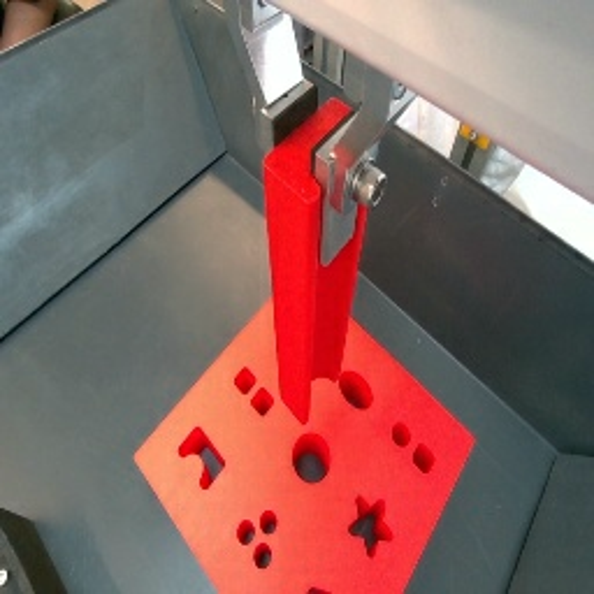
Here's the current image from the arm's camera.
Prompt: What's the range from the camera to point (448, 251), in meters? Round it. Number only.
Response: 0.39

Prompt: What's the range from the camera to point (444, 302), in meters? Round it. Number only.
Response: 0.42

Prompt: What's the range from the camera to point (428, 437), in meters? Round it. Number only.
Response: 0.34

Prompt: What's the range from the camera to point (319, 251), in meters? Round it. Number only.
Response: 0.14

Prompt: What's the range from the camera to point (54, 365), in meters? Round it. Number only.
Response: 0.42

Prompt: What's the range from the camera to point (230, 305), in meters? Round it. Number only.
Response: 0.46

